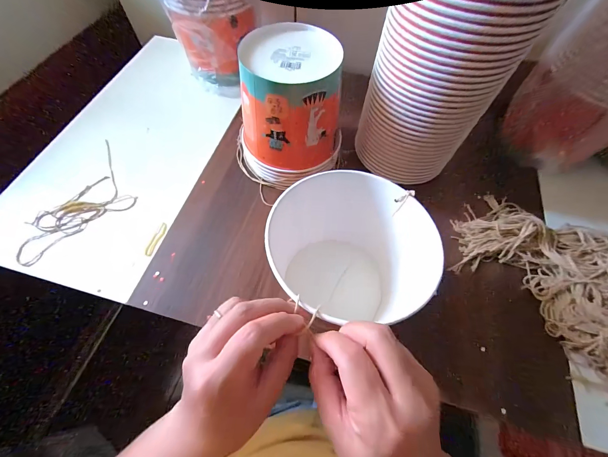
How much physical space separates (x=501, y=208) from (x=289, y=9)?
550 mm

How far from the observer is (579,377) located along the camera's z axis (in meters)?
0.33

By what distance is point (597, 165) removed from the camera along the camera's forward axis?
50.1 cm

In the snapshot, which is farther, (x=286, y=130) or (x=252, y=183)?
(x=252, y=183)

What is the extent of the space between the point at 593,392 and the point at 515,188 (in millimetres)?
294

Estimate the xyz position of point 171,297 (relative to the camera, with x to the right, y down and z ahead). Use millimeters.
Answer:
(-178, 93, 358)

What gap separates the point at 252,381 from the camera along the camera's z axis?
0.17 meters

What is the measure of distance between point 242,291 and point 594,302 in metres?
0.44

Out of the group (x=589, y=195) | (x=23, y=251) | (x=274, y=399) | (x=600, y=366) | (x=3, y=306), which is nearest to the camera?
(x=274, y=399)

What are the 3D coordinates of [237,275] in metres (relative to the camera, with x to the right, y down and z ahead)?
(-0.096, 0.068, 0.383)

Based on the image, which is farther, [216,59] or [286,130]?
[216,59]

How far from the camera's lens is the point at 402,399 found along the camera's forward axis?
0.15 m

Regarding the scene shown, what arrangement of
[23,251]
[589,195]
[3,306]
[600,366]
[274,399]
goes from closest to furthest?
[274,399] < [600,366] < [23,251] < [3,306] < [589,195]

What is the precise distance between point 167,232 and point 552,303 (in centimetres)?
54.3

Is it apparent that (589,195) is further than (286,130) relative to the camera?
Yes

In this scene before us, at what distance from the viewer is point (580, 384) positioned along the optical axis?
1.061 ft

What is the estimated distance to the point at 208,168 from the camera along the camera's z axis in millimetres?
459

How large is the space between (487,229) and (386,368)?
32.8cm

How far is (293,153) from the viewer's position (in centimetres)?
38.1

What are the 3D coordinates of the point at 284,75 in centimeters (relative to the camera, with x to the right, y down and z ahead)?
(-2.4, -18.3, 32.0)

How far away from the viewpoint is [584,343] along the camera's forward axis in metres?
0.32

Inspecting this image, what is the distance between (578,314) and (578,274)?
0.05 m

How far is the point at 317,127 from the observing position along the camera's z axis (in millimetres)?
361
